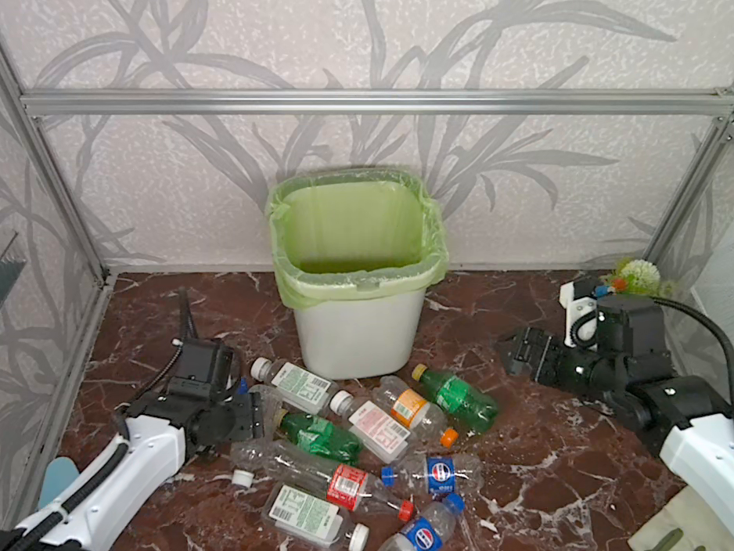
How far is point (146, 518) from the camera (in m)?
0.900
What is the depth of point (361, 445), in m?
0.953
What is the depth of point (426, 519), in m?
0.842
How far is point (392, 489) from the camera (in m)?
0.917
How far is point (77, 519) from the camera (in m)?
0.466
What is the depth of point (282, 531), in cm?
87.0
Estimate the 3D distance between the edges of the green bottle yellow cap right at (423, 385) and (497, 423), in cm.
13.7
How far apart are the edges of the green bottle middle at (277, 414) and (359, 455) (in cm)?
16.0
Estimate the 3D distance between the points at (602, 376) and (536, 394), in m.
0.397
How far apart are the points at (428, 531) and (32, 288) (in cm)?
80.7
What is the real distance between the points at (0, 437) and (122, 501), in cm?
56.5
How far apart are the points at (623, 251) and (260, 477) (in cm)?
91.3
